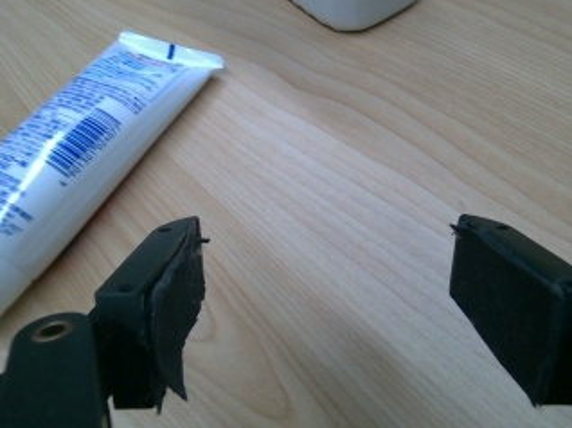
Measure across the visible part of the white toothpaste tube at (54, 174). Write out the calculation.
Real span ≈ 4.0 cm
Endpoints: (11, 134), (93, 211)
Apparent span = √((93 - 11)² + (211 - 134)²) = 112 px
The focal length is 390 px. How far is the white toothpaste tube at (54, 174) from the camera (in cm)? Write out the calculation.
Depth = focal length × real span / apparent span = 390 × 4.0 / 112 = 13.9 cm
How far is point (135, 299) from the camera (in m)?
0.063
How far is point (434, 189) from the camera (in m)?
0.163
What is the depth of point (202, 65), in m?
0.191
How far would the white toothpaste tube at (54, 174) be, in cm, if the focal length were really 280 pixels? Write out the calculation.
Depth = focal length × real span / apparent span = 280 × 4.0 / 112 = 10.0 cm
